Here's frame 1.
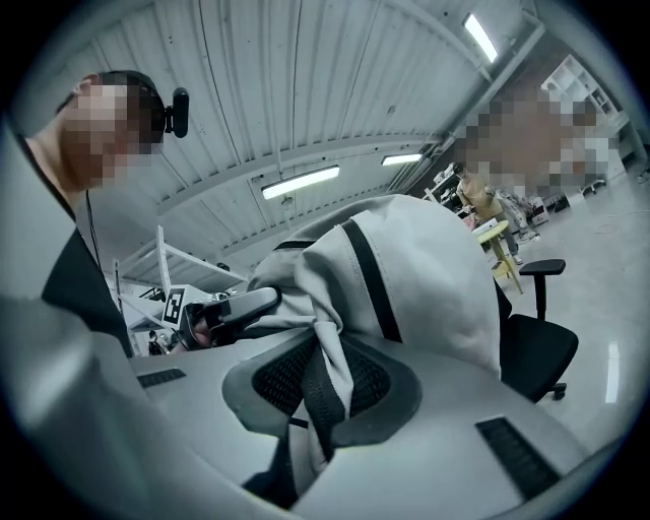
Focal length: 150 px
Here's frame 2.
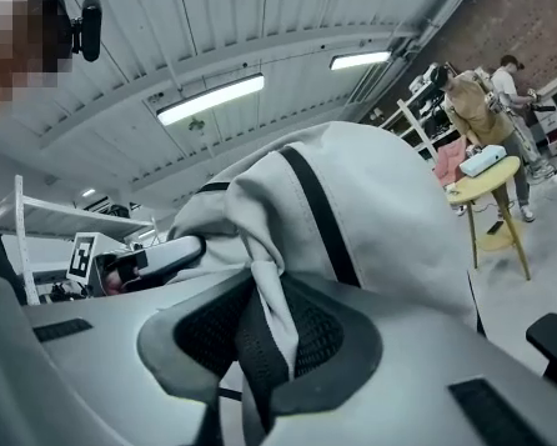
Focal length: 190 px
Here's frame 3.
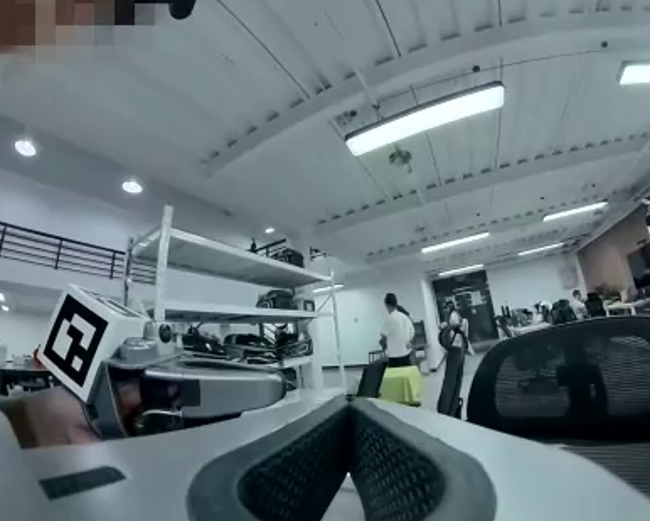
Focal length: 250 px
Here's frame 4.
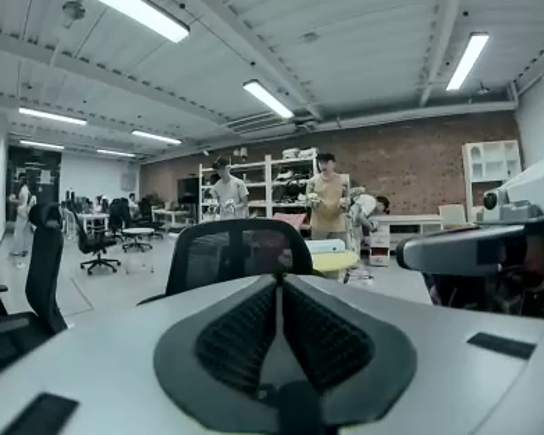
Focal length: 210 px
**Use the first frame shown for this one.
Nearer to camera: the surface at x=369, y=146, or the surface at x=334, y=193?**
The surface at x=369, y=146, it seems.

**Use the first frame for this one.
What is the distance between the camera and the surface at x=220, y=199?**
203 centimeters or so.

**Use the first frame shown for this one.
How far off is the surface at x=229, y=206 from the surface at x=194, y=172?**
Estimated: 92 centimeters.

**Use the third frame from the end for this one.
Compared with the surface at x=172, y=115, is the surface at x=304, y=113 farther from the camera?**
Yes.

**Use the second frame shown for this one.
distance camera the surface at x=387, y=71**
About 278 centimeters.

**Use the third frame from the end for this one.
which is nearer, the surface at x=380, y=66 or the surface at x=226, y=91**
Going with the surface at x=226, y=91.

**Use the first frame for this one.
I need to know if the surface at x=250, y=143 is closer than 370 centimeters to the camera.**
Yes.

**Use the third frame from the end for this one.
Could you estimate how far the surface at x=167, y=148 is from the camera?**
I'd estimate 263 centimeters.

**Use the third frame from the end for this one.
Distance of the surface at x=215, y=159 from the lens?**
About 374 centimeters from the camera.

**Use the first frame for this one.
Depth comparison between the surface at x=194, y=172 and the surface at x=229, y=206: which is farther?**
I'd go with the surface at x=229, y=206.

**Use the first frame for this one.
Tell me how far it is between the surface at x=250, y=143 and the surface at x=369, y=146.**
Around 192 centimeters.

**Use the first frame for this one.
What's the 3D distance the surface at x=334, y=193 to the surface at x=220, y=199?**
Looks like 254 centimeters.

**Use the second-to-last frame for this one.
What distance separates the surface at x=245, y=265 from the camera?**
About 221 centimeters from the camera.

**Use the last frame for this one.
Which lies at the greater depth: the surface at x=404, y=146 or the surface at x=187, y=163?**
The more distant is the surface at x=187, y=163.

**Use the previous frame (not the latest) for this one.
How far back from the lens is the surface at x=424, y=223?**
Estimated at 427 centimeters.

